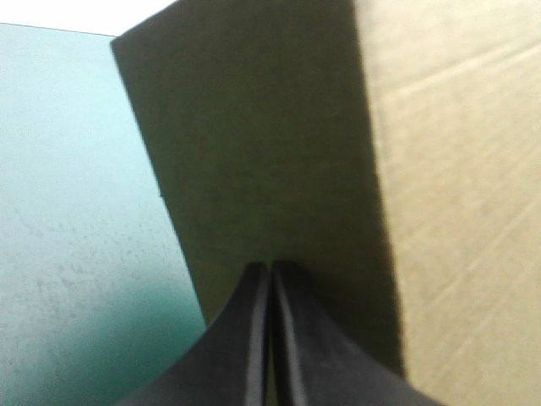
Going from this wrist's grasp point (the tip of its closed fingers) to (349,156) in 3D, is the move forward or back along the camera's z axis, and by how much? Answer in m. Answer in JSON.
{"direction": "back", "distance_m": 0.028}

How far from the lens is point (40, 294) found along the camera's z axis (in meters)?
0.348

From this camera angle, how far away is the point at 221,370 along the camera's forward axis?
68 mm

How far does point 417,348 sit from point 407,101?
6.1cm

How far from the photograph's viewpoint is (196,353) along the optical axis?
7.3cm

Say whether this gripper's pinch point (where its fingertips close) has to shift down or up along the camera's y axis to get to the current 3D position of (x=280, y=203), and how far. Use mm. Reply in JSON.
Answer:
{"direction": "up", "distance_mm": 26}

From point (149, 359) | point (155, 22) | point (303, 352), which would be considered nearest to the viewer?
point (303, 352)

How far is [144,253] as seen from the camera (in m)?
0.421

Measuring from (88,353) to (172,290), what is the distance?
94 mm

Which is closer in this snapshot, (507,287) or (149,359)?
(507,287)

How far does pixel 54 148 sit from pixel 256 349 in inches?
16.91

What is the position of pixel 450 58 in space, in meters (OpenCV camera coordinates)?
(0.043, -0.029, 0.099)

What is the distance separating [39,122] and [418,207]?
1.484 ft

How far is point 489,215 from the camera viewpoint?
0.389 ft

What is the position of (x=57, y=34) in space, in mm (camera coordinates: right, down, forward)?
(-269, -190, 544)

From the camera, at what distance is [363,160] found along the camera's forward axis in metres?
0.090

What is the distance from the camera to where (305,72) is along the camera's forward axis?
0.304 ft

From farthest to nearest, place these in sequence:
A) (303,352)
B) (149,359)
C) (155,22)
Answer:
(149,359) → (155,22) → (303,352)

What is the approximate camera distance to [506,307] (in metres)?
0.133

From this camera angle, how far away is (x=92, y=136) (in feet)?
1.559

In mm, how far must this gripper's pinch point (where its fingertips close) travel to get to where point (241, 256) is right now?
20

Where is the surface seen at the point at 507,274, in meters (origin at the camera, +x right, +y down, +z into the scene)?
(0.074, 0.028, 0.130)

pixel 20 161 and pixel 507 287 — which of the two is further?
pixel 20 161

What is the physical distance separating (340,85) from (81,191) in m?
0.396

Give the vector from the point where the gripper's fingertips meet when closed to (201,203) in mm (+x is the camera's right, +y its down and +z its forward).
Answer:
(-24, -24, 22)

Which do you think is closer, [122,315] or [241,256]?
[241,256]
